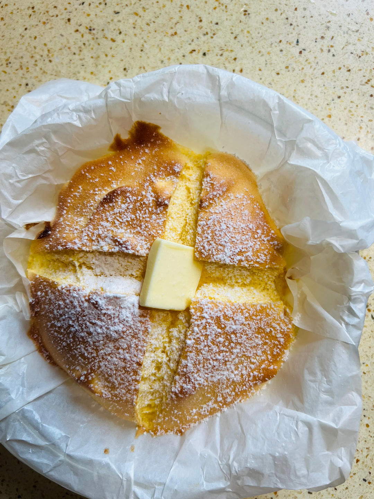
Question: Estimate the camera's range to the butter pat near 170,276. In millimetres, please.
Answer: Roughly 239 millimetres.

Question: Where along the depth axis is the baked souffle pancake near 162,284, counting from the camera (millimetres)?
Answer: Roughly 238 millimetres.

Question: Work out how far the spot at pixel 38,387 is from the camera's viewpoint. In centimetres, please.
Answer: Roughly 25.8 centimetres.

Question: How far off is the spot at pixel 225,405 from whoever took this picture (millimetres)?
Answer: Roughly 255 millimetres.

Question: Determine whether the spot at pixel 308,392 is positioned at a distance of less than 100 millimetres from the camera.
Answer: No.

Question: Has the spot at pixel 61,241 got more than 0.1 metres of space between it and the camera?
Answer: Yes.

